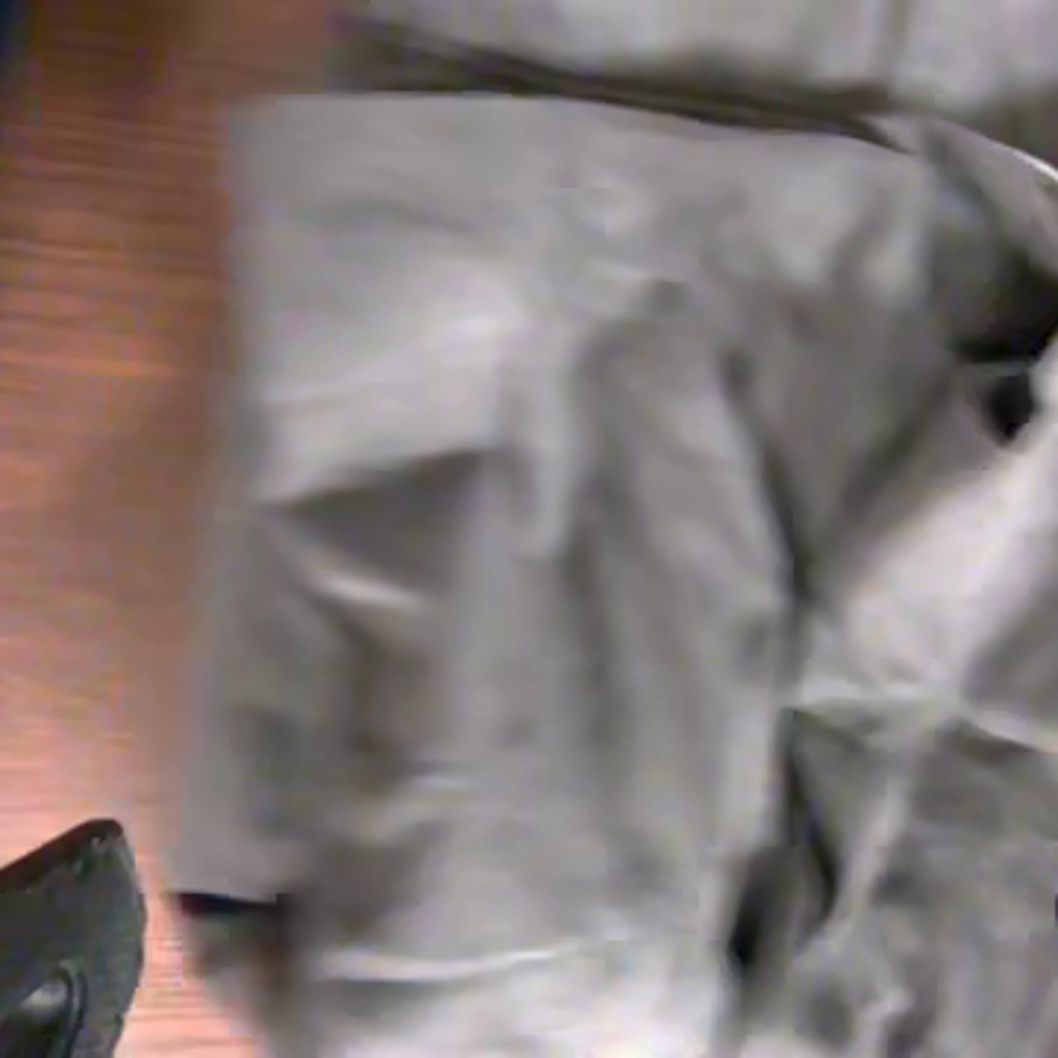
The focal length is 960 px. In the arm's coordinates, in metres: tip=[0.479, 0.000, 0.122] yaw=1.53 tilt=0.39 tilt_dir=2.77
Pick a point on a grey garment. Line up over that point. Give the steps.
Grey garment: pixel (653, 562)
Going straight down, the gripper lands at: (530, 623)
Offset right in the picture ~ 0.022 m
Offset up in the picture ~ 0.019 m
Picture right, in the arm's axes = (cos(yaw), sin(yaw)) = (cos(1.53), sin(1.53)) = (0.041, 0.999)
Picture up, in the arm's axes = (-sin(yaw), cos(yaw)) = (-0.999, 0.041)
Move = offset right * picture right + offset up * picture up = 0.022 * (0.041, 0.999) + 0.019 * (-0.999, 0.041) = (-0.018, 0.023) m
New position = tip + move = (0.479, 0.000) + (-0.018, 0.023) = (0.461, 0.023) m
Distance to move = sqrt((-0.018)**2 + 0.023**2) = 0.029 m
Lined up to begin with (within 0.02 m)? 0.029 >= 0.02, so no
